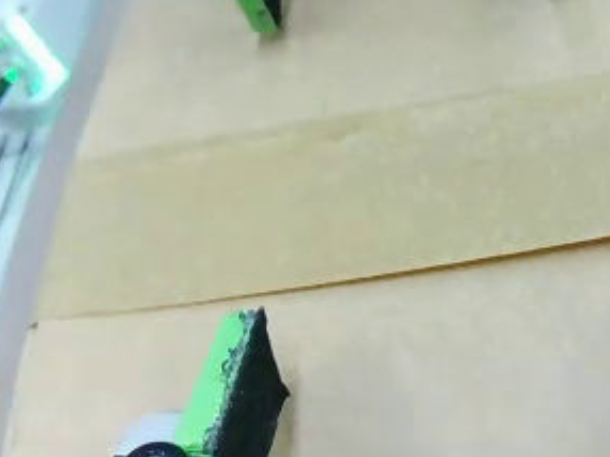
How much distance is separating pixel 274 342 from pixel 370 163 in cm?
5.4

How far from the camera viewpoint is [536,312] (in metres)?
0.15

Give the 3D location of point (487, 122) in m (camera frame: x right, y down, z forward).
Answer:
(0.046, -0.027, 0.191)

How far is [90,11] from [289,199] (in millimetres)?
430

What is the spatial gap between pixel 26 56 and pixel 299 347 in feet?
1.49

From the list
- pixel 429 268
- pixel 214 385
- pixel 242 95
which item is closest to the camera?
pixel 214 385

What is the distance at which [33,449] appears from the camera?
177mm

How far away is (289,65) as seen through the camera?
0.790 ft

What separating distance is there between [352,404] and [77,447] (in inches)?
2.66

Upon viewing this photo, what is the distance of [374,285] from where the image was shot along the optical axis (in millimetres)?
174

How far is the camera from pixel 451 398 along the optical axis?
0.15m

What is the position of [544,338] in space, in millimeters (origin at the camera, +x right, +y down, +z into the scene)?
(48, 23, 150)

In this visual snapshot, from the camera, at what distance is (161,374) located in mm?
180

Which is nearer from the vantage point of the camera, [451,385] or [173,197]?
[451,385]

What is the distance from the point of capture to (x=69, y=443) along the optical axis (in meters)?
0.17

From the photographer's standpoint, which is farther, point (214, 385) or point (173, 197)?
point (173, 197)

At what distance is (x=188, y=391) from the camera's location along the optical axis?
0.17 m

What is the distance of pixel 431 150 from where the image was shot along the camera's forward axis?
192mm

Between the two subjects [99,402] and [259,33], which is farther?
[259,33]

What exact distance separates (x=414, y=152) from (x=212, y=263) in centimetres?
5.9

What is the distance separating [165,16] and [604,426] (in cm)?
22.3

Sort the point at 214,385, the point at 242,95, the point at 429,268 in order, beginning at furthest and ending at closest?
the point at 242,95
the point at 429,268
the point at 214,385

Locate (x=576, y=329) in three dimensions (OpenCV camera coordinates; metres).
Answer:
(0.054, 0.021, 0.148)
